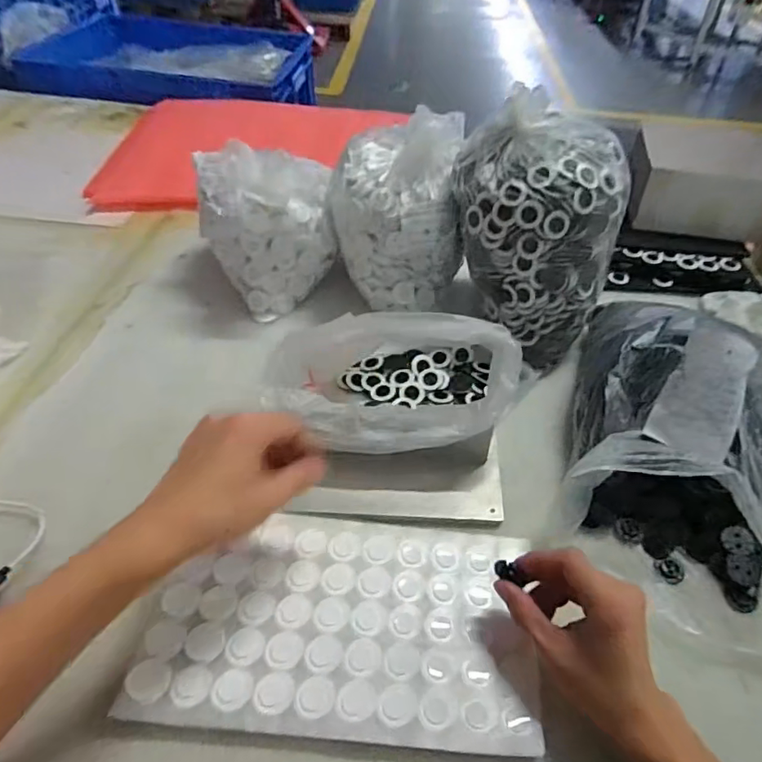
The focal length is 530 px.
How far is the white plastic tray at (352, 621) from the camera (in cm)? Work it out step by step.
Edge pixels: (109, 707), (546, 749)
Actual size ~ 33.6 cm
Size in the image = sqrt((546 - 109)**2 + (749 - 707)**2) = 439 px
Depth = focal length * actual size / size in the image = 530 * 33.6 / 439 = 40.6 cm
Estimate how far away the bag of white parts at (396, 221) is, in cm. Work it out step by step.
Edge pixels: (418, 106), (414, 311)
Actual size ~ 24.8 cm
Size in the image = sqrt((418 - 414)**2 + (311 - 106)**2) = 205 px
Depth = focal length * actual size / size in the image = 530 * 24.8 / 205 = 64.1 cm
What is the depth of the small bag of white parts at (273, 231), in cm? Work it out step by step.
Edge pixels: (265, 149), (265, 322)
Actual size ~ 21.2 cm
Size in the image = 322 - 149 = 173 px
Depth = focal length * actual size / size in the image = 530 * 21.2 / 173 = 64.9 cm
